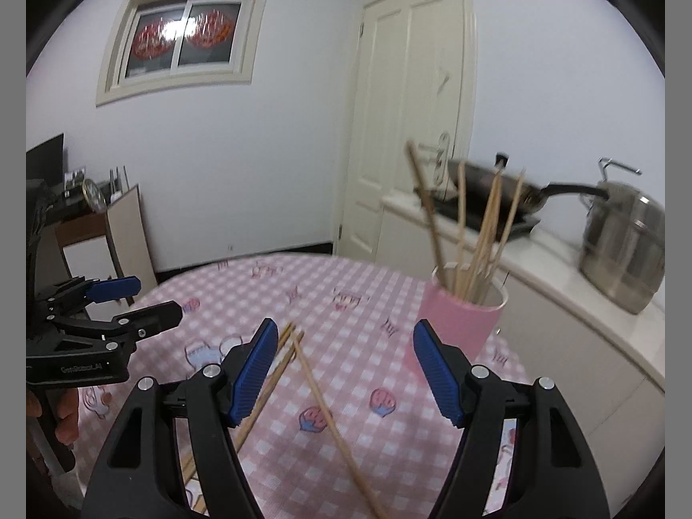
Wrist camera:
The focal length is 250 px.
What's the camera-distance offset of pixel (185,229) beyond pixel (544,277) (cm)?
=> 101.0 cm
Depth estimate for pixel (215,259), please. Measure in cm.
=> 153.7 cm
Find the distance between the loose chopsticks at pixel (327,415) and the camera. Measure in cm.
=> 18.7 cm
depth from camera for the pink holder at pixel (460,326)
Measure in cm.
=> 18.9 cm
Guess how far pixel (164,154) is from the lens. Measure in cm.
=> 106.7 cm
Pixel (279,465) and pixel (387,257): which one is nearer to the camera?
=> pixel (279,465)
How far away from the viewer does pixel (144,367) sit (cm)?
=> 18.7 cm
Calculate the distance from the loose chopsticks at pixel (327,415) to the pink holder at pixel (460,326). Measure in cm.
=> 13.9 cm
